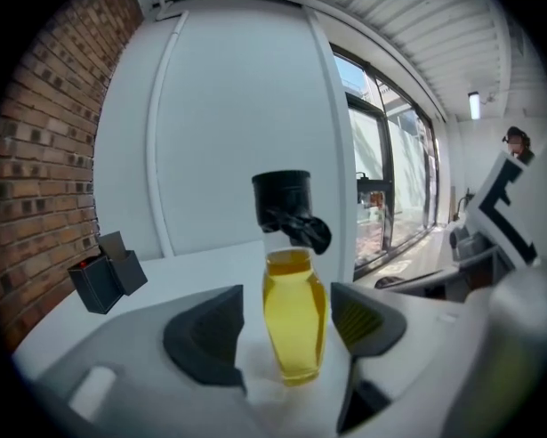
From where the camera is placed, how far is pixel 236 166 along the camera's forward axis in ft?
1.669

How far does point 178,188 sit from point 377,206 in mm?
1573

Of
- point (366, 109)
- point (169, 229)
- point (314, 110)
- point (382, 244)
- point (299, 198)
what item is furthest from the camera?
point (382, 244)

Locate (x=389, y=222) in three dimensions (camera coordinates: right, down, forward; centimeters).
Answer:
(121.7, 3.3, 113.3)

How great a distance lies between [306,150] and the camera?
0.567m

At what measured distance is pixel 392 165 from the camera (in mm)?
992

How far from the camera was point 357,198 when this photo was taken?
0.632m

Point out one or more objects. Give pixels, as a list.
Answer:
- bottle (294, 325)

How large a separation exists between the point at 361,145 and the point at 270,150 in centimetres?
95.8

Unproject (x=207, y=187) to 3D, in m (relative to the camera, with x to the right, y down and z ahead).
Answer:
(-0.260, -0.124, 0.495)

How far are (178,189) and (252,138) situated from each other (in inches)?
14.19

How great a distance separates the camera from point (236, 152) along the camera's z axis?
49.9 centimetres

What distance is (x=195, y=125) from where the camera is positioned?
1.433 feet

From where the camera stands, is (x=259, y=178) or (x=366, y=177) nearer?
(x=259, y=178)

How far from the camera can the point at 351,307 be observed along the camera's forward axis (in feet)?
0.190

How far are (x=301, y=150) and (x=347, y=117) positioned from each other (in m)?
0.353

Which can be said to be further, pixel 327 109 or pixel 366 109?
pixel 366 109

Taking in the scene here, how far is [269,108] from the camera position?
0.493 metres
